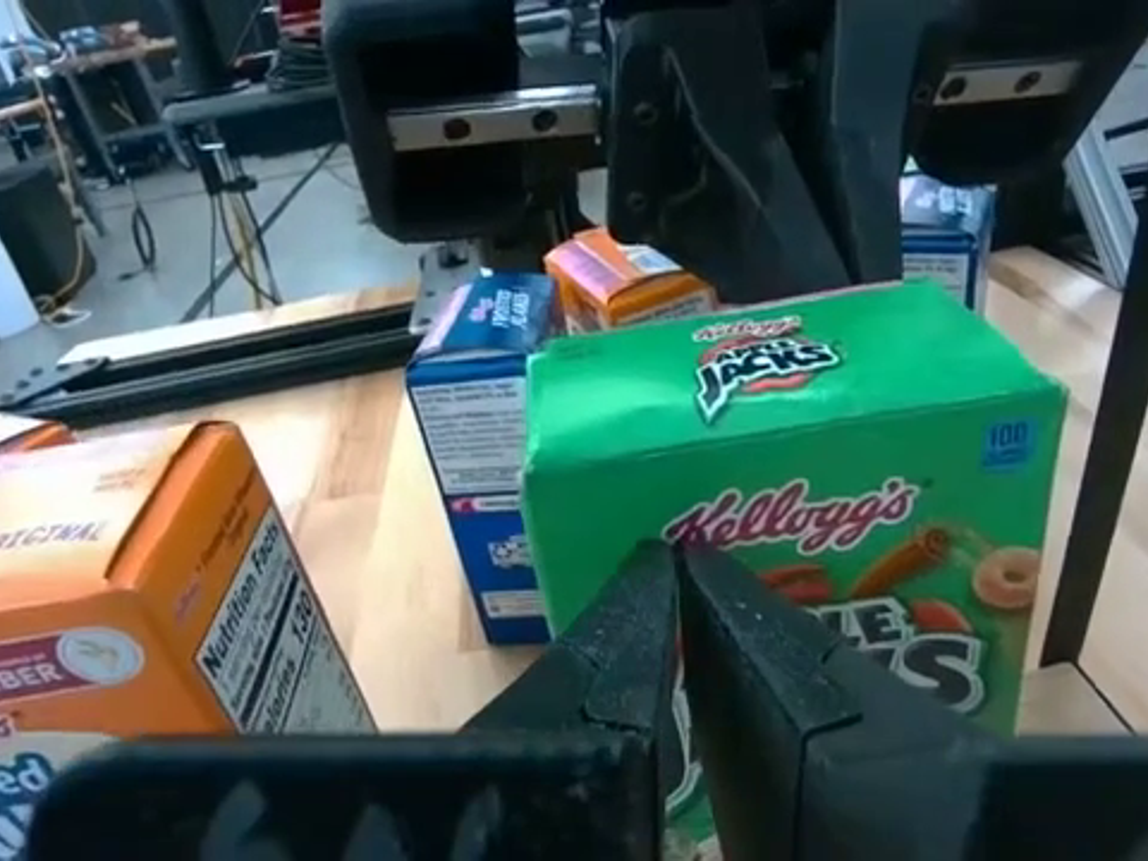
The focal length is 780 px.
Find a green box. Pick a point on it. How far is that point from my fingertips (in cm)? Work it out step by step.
Where the fingertips would meet: pixel (676, 573), depth ~ 11.0 cm
Green box: pixel (838, 503), depth ~ 10.3 cm
Ahead = object depth - fingertip depth = 10.3 - 11.0 = -0.7 cm
Right of the fingertips ~ 2.1 cm
Down from the fingertips ~ -1.0 cm
Distance = sqrt(ahead**2 + right**2 + down**2) = sqrt((-0.7)**2 + 2.1**2 + (-1.0)**2) = 2.4 cm
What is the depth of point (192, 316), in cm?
321.6
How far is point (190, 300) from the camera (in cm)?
338.2
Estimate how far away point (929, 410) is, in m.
0.099
